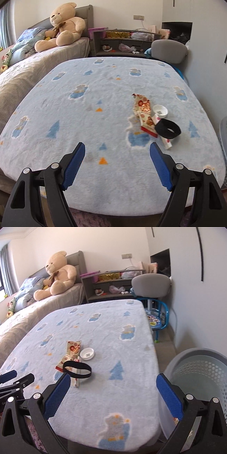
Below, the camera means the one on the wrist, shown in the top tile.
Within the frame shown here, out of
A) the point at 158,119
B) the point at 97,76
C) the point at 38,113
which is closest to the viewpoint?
the point at 158,119

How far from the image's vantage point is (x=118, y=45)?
51.59 inches

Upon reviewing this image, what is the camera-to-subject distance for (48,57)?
617 mm

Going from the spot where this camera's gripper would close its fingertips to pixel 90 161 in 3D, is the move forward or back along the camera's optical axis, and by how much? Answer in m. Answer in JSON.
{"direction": "forward", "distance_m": 0.046}

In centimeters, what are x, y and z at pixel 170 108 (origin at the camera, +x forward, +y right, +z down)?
(26.5, 15.5, -1.5)

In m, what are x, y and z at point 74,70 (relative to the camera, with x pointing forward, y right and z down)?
(0.460, -0.187, -0.205)

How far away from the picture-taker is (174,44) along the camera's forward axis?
648 millimetres

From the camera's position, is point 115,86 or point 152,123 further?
point 115,86

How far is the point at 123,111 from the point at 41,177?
223 millimetres

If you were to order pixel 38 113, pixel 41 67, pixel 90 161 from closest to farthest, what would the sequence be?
pixel 90 161 < pixel 38 113 < pixel 41 67

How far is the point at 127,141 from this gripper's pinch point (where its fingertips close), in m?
0.079

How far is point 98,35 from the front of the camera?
44.70 inches

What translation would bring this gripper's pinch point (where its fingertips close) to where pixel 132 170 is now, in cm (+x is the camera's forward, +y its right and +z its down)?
(3.3, 2.8, 5.4)

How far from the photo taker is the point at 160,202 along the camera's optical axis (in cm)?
11.5

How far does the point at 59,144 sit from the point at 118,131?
0.128 meters

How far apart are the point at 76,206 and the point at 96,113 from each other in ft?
0.677

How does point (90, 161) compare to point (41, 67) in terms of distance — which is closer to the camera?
point (90, 161)

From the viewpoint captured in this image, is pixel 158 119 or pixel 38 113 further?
pixel 38 113

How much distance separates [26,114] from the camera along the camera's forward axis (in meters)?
0.266

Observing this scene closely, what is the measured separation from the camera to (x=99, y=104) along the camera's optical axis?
28.0cm

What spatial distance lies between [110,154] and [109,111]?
0.359 feet

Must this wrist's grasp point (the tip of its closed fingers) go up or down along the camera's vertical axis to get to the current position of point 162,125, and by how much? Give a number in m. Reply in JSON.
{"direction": "up", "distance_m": 0.021}

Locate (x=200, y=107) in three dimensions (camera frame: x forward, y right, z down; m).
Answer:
(0.268, 0.283, -0.023)

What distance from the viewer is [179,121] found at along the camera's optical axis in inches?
9.14

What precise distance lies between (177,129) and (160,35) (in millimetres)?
1258

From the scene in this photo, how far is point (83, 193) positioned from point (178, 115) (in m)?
0.278

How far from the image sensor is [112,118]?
0.244 meters
